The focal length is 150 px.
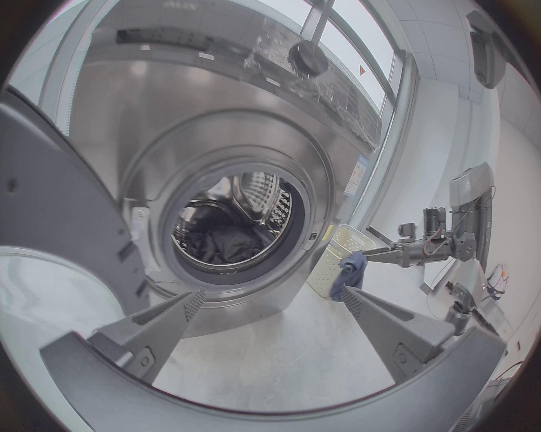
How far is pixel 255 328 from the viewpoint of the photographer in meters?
0.521

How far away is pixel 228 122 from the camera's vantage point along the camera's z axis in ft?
0.542

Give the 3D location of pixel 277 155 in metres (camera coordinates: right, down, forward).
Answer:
(0.012, -0.096, 0.226)

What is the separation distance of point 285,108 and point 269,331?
738mm

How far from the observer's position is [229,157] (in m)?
0.192

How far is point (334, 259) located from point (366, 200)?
5.033 ft

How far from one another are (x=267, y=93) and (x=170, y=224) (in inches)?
9.10

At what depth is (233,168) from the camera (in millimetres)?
199

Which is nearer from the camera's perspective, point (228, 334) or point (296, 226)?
point (296, 226)

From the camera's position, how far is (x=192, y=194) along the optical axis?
0.622ft

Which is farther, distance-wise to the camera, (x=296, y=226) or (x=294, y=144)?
(x=296, y=226)

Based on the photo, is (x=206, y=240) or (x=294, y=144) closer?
(x=294, y=144)

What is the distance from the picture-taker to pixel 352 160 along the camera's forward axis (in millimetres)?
307

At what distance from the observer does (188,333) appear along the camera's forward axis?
1.219 feet

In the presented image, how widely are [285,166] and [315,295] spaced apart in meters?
0.809

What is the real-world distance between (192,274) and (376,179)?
216.9cm

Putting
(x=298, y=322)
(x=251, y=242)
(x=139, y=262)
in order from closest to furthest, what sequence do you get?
(x=139, y=262)
(x=251, y=242)
(x=298, y=322)

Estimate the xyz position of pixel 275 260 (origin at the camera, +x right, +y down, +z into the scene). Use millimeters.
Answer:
(16, 128, 403)

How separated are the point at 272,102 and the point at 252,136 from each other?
5.5 centimetres

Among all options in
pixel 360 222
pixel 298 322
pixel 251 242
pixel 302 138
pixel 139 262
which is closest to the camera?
pixel 139 262

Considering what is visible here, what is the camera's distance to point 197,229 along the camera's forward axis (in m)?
0.512

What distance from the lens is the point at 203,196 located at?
49.3 centimetres

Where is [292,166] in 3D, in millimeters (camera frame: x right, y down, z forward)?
(39, -87, 250)
